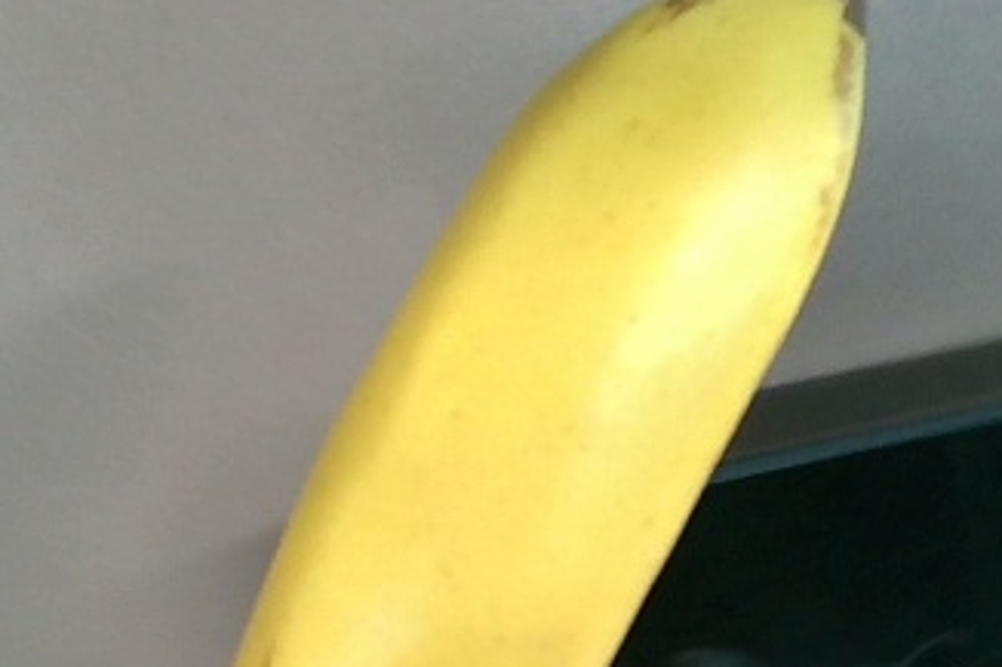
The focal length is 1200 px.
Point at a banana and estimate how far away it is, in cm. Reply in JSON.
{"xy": [551, 394], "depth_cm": 11.0}
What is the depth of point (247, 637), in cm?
12.5
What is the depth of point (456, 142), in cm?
34.1
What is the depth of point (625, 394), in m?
0.110
